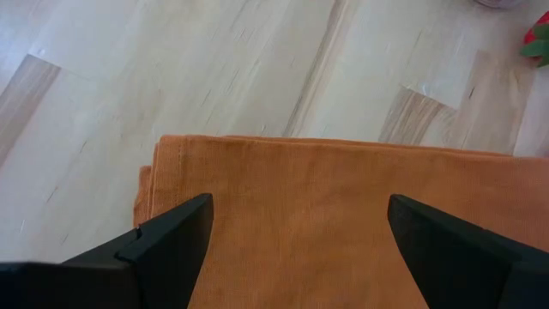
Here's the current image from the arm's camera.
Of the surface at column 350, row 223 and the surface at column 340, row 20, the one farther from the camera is the surface at column 340, row 20.
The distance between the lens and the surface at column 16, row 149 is six inches.
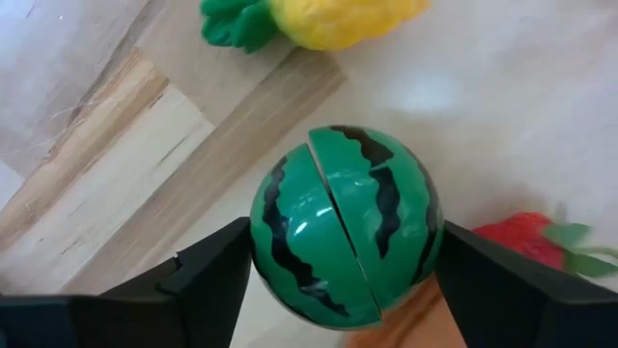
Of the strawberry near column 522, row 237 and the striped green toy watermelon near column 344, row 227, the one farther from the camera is the strawberry.
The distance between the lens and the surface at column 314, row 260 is three inches.
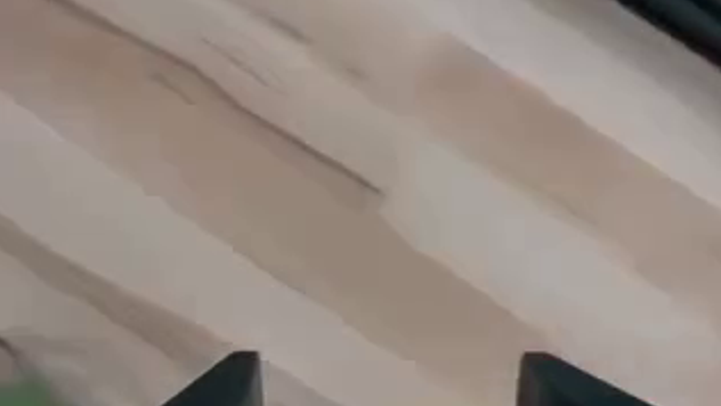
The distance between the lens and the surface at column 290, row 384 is thirteen inches.
